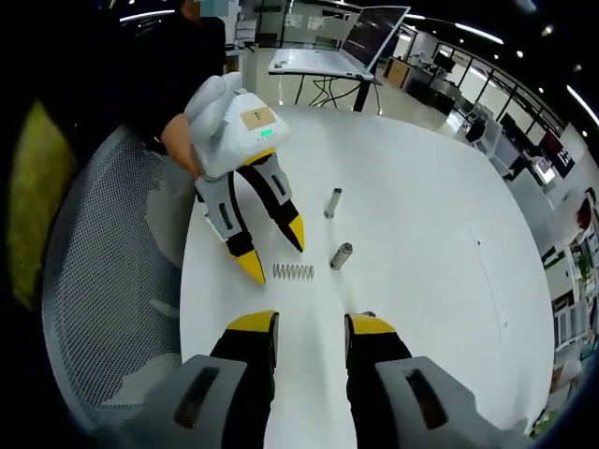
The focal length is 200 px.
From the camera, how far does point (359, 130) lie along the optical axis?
48.0 centimetres

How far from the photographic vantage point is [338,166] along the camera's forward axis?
381 millimetres

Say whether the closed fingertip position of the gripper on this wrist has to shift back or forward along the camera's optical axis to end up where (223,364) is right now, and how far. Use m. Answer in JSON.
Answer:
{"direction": "back", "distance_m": 0.070}

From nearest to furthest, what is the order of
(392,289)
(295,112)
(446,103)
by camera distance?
(392,289) → (295,112) → (446,103)

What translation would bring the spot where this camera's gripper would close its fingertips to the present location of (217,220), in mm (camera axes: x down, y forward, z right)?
(-70, 48, -89)

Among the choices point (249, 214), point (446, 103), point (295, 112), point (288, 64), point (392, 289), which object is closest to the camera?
point (392, 289)

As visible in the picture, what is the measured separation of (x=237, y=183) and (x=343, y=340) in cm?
29.6

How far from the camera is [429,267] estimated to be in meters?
0.290

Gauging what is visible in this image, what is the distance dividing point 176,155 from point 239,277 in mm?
167

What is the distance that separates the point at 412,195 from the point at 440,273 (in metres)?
0.175

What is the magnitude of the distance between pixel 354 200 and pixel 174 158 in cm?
28.2

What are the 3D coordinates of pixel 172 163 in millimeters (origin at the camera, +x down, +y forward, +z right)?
(-112, 269, -231)

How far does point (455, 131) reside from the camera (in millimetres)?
3000

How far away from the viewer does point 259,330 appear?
85mm

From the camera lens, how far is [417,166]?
43.9 cm

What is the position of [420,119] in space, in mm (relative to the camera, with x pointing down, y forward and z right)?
(-1966, 2750, 2030)

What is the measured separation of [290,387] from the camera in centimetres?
17.9

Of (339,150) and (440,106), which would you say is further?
(440,106)

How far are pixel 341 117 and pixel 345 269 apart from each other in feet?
1.476

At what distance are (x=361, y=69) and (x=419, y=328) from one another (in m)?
0.582

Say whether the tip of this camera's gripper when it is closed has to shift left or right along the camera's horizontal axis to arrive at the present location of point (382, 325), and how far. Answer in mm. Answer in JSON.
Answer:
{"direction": "right", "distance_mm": 33}

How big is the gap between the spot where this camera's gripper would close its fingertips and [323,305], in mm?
121

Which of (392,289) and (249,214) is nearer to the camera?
(392,289)

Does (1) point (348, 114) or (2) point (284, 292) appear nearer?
(2) point (284, 292)

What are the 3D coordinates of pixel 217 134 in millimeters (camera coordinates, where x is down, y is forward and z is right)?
(-66, 117, -63)

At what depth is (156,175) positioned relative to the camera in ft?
0.783

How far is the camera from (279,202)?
0.710 ft
